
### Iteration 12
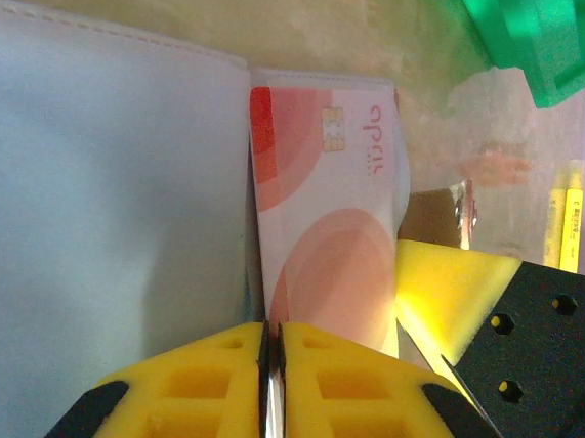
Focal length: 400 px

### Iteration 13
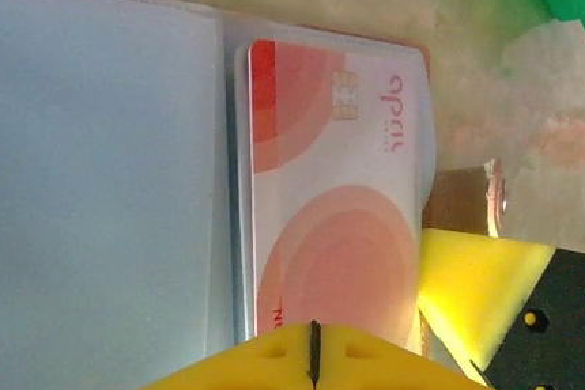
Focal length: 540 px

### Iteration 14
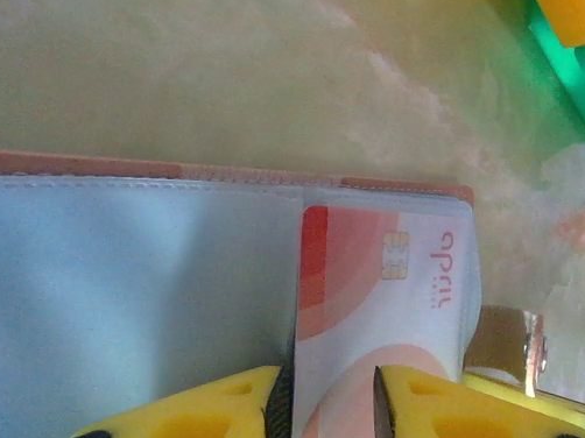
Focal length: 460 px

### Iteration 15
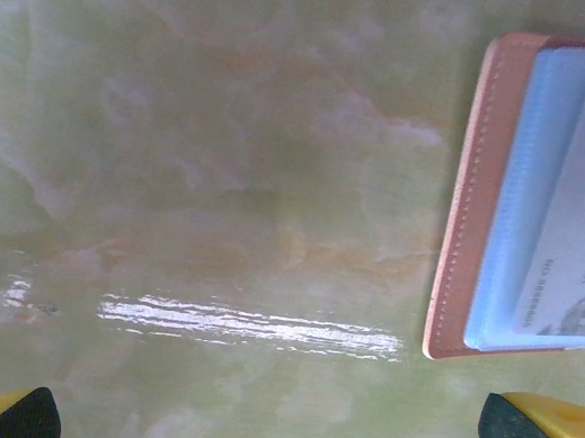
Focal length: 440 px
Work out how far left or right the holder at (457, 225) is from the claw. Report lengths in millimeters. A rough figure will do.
right: 59mm
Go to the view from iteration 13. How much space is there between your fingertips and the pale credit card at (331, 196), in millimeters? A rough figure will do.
36mm
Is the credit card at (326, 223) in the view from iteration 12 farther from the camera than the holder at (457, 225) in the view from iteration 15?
no
